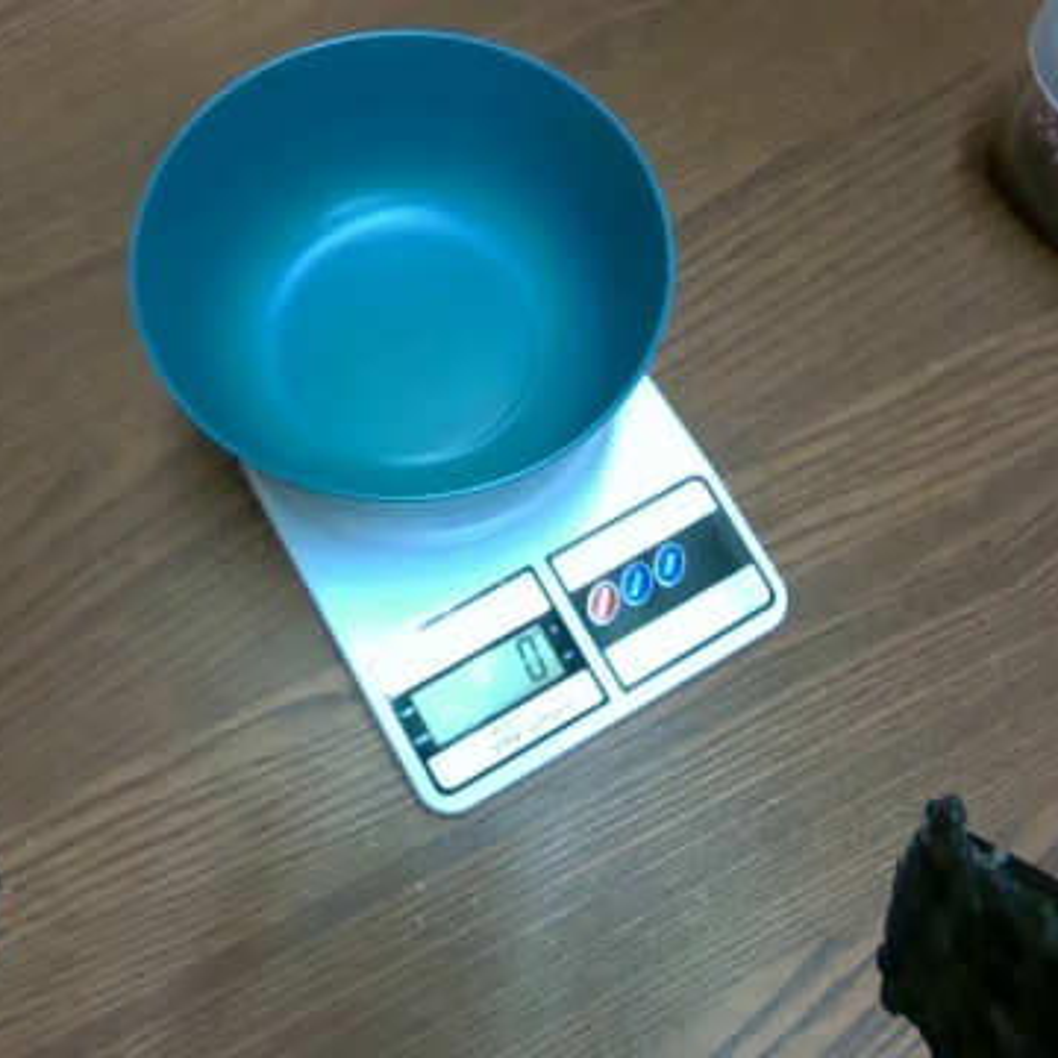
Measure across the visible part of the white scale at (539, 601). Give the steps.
Actual span: about 15.1 cm
Edge pixels: (342, 649), (700, 454)
Span in the image = sqrt((700 - 342)^2 + (649 - 454)^2) = 408 px
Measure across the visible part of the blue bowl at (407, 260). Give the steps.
Actual span: about 16.6 cm
Edge pixels: (133, 265), (674, 265)
Span in the image = 674 - 133 = 541 px
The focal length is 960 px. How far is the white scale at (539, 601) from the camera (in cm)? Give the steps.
Distance from the camera = focal length * actual span / span in the image = 960 * 15.1 / 408 = 35.5 cm
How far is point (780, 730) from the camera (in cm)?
34.8
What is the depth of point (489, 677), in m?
0.335
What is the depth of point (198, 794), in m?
0.339
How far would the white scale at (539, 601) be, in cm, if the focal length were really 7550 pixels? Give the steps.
Distance from the camera = focal length * actual span / span in the image = 7550 * 15.1 / 408 = 279.4 cm
